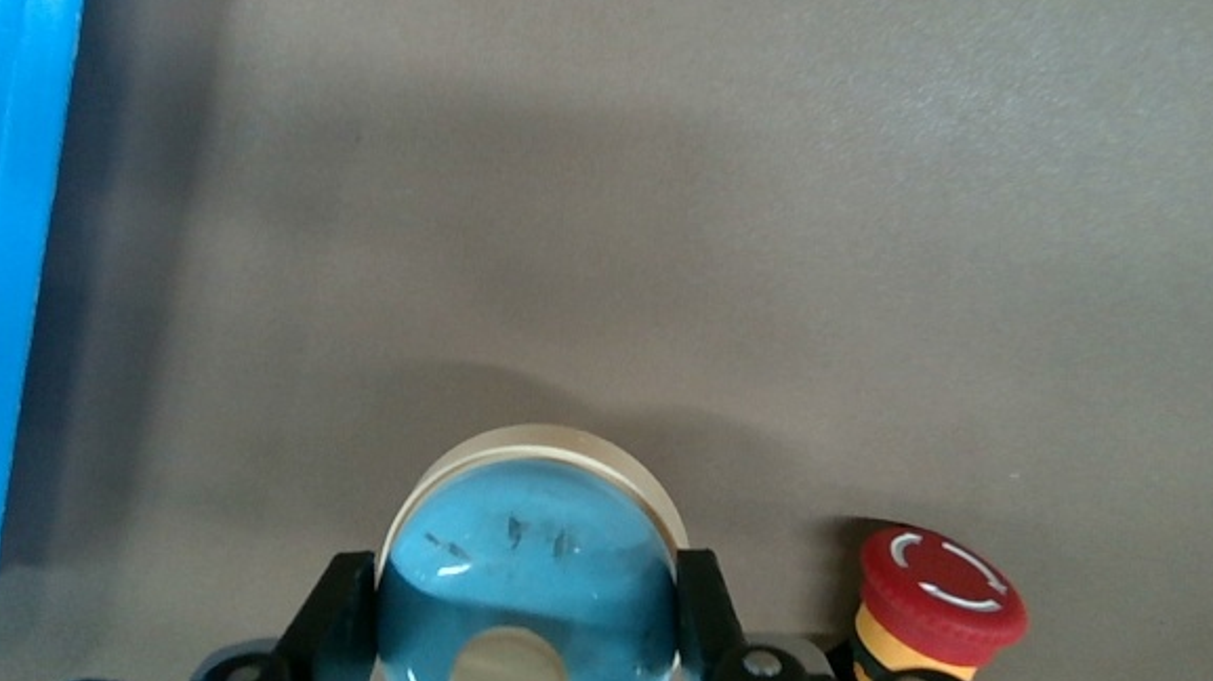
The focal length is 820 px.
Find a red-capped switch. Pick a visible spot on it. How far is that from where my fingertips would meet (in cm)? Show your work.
Where the fingertips would meet: pixel (523, 587), depth ≈ 16.4 cm
Red-capped switch: pixel (938, 608), depth ≈ 18.3 cm
Forward = object depth - fingertip depth = 18.3 - 16.4 = 1.9 cm
Right of the fingertips ≈ 9.3 cm
Down from the fingertips ≈ 1.2 cm
Total distance = √(forward² + right² + down²) = √(1.9² + 9.3² + 1.2²) = 9.6 cm
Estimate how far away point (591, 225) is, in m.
0.206
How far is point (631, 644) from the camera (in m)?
0.139
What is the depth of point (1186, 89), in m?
0.185
